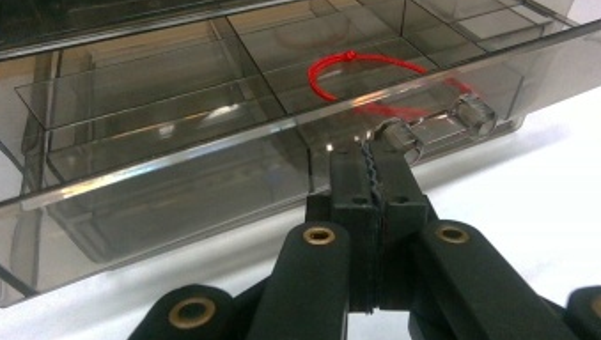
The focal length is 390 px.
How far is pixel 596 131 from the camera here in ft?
0.702

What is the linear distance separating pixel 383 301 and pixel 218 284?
0.107m

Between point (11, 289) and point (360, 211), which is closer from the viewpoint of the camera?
point (360, 211)

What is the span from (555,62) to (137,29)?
12.7cm

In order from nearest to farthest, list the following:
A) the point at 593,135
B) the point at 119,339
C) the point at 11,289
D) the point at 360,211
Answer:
the point at 360,211 < the point at 11,289 < the point at 119,339 < the point at 593,135

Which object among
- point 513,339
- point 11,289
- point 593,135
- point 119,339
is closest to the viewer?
point 513,339

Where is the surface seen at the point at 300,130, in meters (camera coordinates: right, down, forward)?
(0.000, -0.010, 0.096)

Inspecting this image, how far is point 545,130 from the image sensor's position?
21.8cm

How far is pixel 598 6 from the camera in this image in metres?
0.151

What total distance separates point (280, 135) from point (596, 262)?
15.8 cm

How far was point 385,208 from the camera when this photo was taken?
0.075 m

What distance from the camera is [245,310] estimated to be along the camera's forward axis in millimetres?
63

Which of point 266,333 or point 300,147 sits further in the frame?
point 300,147

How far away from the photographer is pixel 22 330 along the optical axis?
0.538 feet

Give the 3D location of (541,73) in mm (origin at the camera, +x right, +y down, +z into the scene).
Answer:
(80, -32, 121)

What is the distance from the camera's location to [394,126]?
0.104m

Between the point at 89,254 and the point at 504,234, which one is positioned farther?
the point at 504,234

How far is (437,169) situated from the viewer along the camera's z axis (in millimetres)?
204

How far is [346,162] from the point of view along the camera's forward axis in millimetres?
91

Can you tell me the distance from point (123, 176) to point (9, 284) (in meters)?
0.039

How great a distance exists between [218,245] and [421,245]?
0.129 meters

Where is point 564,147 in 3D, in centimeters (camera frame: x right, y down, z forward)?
(15.0, -1.3, 20.7)

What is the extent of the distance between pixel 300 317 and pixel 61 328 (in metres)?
0.154
